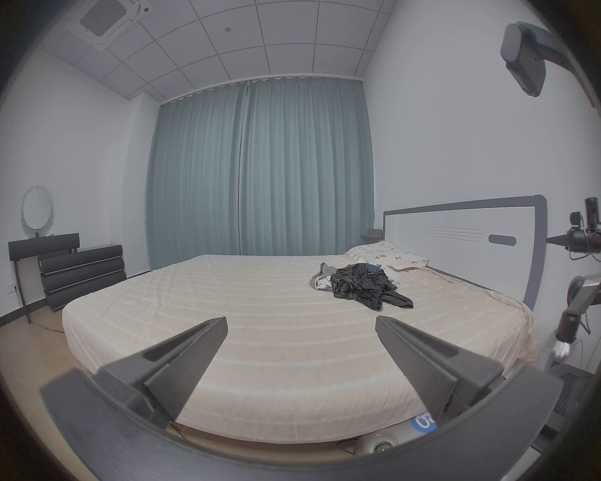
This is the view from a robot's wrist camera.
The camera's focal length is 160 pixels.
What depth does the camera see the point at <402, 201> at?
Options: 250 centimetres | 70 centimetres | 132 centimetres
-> 132 centimetres
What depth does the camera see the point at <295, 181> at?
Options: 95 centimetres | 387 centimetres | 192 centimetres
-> 192 centimetres
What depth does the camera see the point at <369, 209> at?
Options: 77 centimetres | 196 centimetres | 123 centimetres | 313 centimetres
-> 196 centimetres
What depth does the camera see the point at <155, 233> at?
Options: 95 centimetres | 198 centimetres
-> 198 centimetres
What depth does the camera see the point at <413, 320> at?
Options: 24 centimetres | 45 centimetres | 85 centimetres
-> 45 centimetres
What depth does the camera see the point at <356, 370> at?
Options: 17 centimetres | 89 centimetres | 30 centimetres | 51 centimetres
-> 30 centimetres
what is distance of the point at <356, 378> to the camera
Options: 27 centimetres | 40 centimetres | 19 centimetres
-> 27 centimetres
